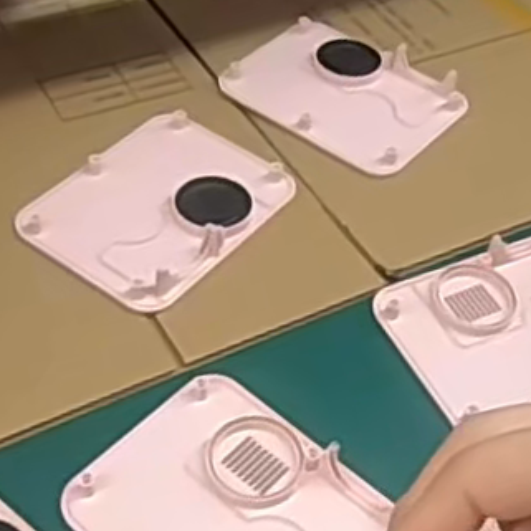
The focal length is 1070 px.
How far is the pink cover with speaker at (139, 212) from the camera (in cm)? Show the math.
Edge pixels: (16, 230), (295, 184)
Physical size ≈ 14.5 cm
Apparent size = sqrt((295 - 16)^2 + (230 - 184)^2) = 283 px
Distance = focal length * physical size / apparent size = 1070 * 14.5 / 283 = 54.8 cm
